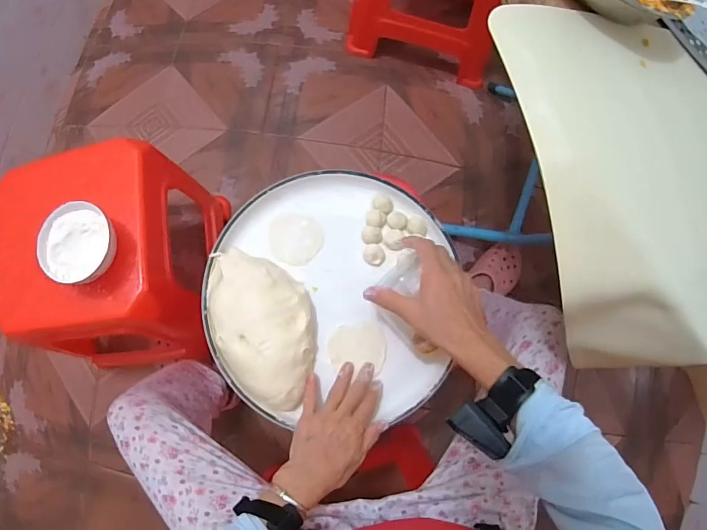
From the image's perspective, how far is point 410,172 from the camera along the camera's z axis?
117.3 cm

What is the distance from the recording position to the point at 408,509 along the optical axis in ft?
1.69

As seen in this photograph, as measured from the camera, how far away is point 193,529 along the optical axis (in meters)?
0.47

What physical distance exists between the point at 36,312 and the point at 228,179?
0.65 meters

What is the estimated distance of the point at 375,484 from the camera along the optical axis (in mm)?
1107

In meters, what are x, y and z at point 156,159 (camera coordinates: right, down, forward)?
(-0.305, -0.178, 0.683)

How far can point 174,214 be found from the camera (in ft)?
3.62

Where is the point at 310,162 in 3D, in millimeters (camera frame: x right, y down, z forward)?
(-102, -259, 1153)

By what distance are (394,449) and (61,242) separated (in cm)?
72.2

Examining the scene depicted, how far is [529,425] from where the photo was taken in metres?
0.39

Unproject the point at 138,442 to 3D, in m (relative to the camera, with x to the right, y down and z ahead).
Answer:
(-0.269, 0.224, 0.510)

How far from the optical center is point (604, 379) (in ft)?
3.79

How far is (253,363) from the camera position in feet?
1.71

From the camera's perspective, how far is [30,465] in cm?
92.9

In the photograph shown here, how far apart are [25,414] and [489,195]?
1.38 meters

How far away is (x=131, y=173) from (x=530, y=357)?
24.34 inches
